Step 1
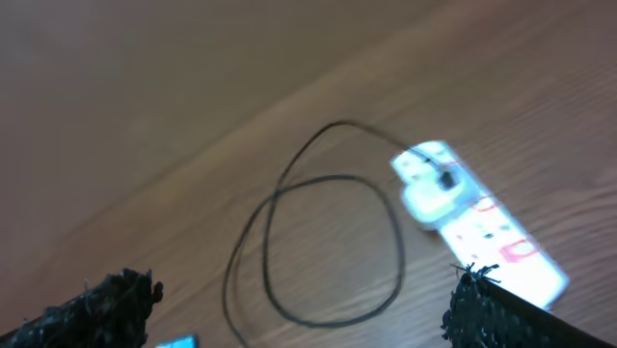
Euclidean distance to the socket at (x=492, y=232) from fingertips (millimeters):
279
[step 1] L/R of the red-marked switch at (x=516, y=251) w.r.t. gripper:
right
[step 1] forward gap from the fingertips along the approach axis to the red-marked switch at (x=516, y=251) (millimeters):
162
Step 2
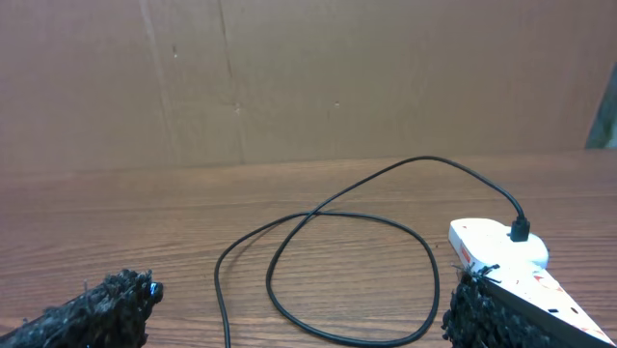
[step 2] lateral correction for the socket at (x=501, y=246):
right
